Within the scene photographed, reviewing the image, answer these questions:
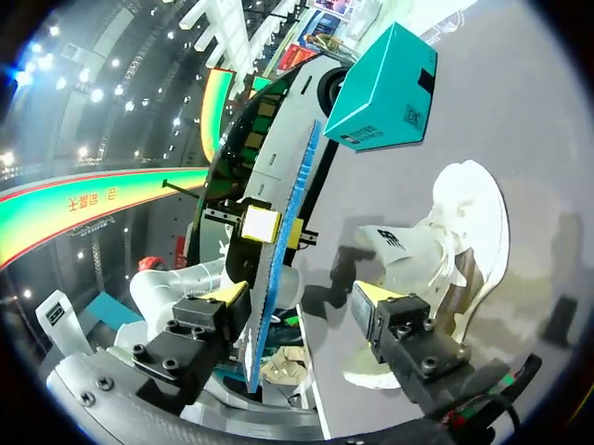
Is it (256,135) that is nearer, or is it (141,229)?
(256,135)

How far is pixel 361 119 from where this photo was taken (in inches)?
14.84

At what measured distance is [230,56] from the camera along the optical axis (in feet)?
14.32

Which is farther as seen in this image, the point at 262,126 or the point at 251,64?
the point at 251,64

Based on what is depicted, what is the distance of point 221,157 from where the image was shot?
2467mm

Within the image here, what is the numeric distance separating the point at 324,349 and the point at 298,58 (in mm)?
6727

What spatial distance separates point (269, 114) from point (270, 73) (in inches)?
145.74

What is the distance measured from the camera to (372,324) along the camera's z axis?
0.09 m

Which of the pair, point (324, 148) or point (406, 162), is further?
point (324, 148)

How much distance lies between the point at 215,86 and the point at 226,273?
582.5cm

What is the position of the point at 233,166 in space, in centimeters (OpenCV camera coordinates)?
(-93.0, -64.3, 253.7)

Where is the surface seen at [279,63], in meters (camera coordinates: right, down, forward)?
(-0.659, -4.578, 4.717)

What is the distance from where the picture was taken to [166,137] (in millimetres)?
4275

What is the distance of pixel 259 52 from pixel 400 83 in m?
6.55

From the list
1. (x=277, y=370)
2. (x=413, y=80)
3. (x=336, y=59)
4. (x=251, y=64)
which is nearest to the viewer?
(x=413, y=80)

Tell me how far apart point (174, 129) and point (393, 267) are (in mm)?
5985

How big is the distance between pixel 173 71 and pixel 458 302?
22.594 ft

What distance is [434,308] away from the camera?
0.394 feet

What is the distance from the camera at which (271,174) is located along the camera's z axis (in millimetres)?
2562

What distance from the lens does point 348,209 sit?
594mm

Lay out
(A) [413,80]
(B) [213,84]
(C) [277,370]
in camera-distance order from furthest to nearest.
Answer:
(B) [213,84], (C) [277,370], (A) [413,80]

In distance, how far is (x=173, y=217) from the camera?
4.81 m

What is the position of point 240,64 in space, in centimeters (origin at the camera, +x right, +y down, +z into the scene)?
(-184.5, -454.0, 452.8)
